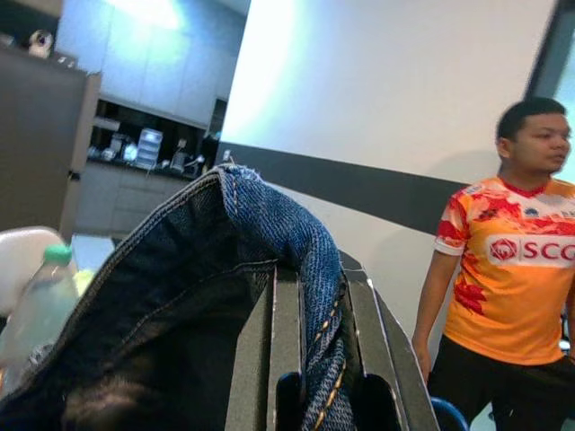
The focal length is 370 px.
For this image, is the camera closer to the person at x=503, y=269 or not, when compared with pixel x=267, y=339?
No
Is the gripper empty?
No, it holds fabric.
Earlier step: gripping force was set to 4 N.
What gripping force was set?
4 N
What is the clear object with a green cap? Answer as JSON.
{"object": "bottle"}
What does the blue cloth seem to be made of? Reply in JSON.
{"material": "denim"}
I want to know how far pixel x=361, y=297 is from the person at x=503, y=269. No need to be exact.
104 centimetres
